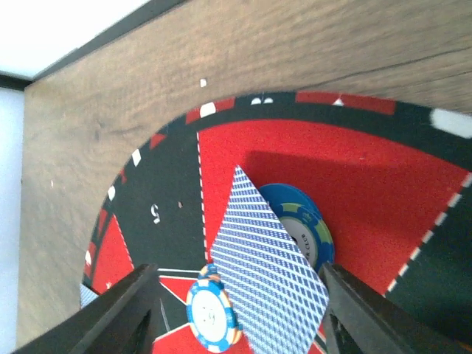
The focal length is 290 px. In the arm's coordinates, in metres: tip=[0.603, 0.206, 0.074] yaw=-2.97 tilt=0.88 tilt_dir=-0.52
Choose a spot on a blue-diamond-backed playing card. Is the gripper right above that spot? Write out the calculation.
Blue-diamond-backed playing card: at (277, 293)
Where the gripper would land: (296, 263)
Offset right in the image ≈ -0.011 m
Offset up in the image ≈ -0.015 m
Image right, in the arm's axes = (cos(yaw), sin(yaw)) = (cos(-2.97), sin(-2.97)) = (-0.985, -0.171)
Image up, in the arm's axes = (-sin(yaw), cos(yaw)) = (0.171, -0.985)
Move = offset right * image right + offset up * image up = -0.011 * (-0.985, -0.171) + (-0.015) * (0.171, -0.985) = (0.008, 0.017) m
New position = tip + move = (0.603, 0.206) + (0.008, 0.017) = (0.611, 0.223) m
Distance to move = sqrt(0.008^2 + 0.017^2) = 0.019 m
Lined up (within 0.02 m)? 0.019 < 0.02, so yes
